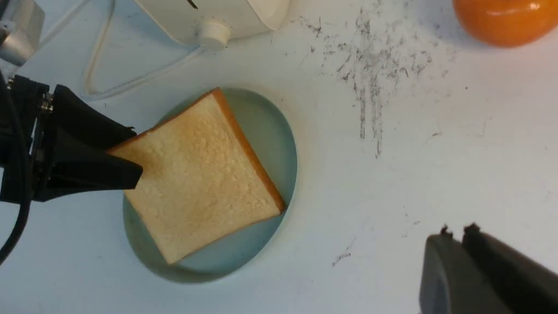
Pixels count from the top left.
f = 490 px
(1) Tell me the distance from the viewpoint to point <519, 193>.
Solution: 35.1cm
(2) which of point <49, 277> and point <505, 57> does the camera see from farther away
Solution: Point <49, 277>
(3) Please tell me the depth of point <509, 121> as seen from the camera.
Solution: 37.1cm
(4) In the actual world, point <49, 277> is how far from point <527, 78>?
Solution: 50.4cm
